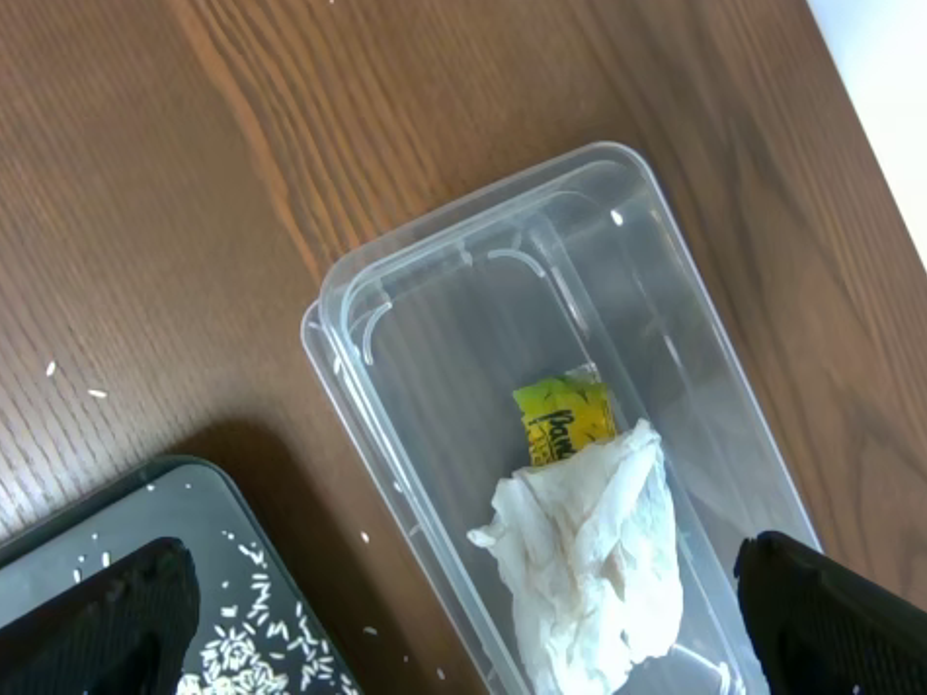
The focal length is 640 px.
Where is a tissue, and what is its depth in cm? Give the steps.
Location: (578, 537)
Edge pixels: (513, 601), (675, 537)
Span in pixels = sqrt((675 - 513)**2 + (601 - 537)**2) = 174 px
Real span ~ 8.8 cm
Distance from the camera = focal length * real span / span in pixels = 640 * 8.8 / 174 = 32.4 cm
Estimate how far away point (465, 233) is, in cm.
32.1
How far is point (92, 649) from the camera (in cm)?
7.3
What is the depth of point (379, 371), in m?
0.314
